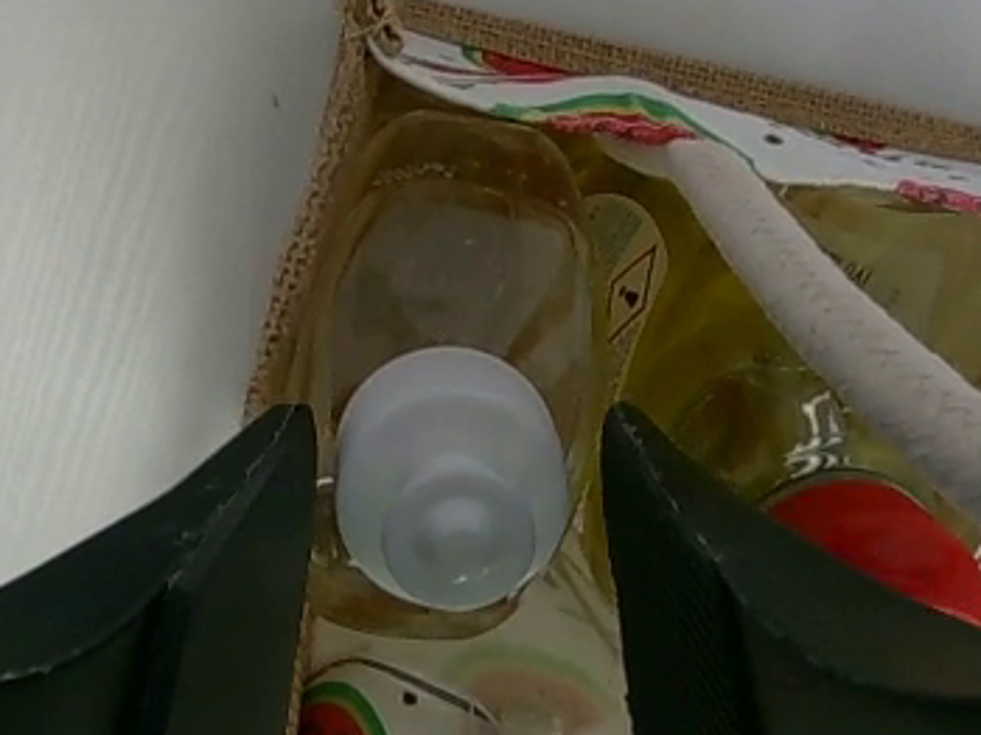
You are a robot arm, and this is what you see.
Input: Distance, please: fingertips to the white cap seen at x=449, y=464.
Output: Around 0.8 inches
